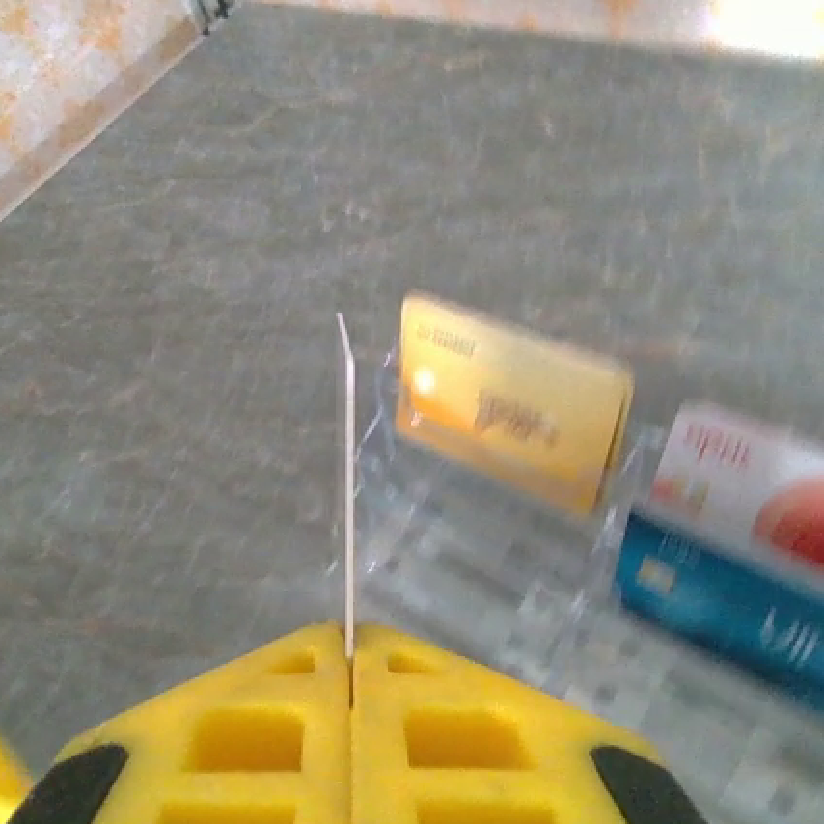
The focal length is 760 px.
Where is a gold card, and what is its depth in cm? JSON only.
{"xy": [514, 400], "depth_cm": 26.9}
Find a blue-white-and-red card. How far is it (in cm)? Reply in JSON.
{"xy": [794, 560], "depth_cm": 21.8}
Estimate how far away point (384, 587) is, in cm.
34.6
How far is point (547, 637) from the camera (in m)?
0.32
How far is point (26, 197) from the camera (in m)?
0.63
